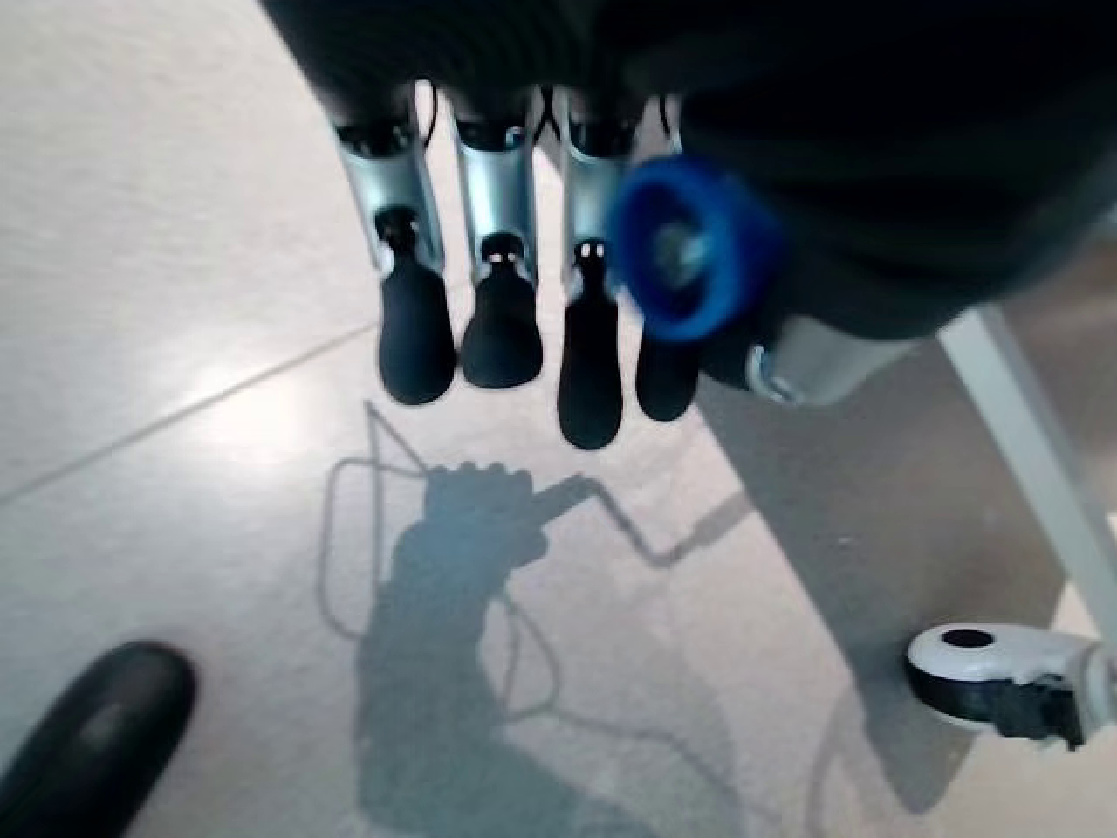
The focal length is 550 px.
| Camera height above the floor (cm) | 41 |
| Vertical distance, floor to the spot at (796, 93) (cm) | 38 |
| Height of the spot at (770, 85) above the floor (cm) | 37 |
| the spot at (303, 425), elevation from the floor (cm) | 0 |
